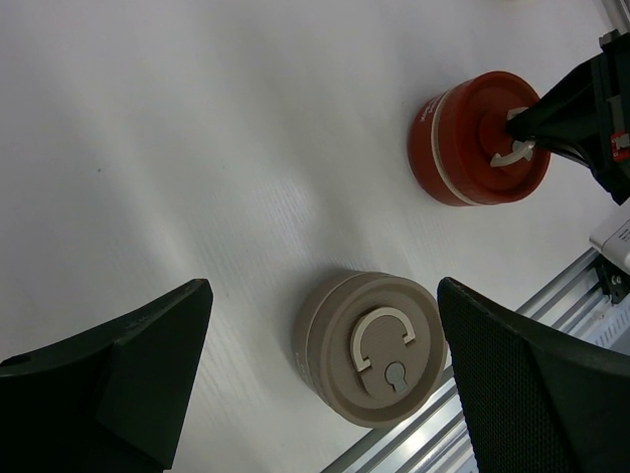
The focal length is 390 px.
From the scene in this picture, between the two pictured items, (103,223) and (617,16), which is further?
(617,16)

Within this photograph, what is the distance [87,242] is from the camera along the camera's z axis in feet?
0.874

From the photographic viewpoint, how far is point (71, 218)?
10.35 inches

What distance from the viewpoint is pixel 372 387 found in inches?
11.42

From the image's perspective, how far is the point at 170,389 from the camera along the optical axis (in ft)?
0.370

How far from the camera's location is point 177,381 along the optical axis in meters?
0.118

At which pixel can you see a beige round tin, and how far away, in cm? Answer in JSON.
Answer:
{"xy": [378, 348], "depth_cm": 29.2}

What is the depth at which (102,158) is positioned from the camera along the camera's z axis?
271 millimetres

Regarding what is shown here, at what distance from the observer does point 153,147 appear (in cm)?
28.5

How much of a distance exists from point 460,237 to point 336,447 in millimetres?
239

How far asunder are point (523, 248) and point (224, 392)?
1.197ft

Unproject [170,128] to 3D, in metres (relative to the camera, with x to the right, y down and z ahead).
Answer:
(-0.107, -0.080, 0.290)

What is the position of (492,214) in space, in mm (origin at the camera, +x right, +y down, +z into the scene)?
(197, -24, 432)

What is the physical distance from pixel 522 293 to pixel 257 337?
12.62 inches

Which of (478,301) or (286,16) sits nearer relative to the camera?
(478,301)

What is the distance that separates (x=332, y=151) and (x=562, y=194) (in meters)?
0.326

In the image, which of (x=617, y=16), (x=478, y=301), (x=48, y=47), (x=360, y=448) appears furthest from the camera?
(x=617, y=16)

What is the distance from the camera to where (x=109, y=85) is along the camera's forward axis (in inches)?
10.76
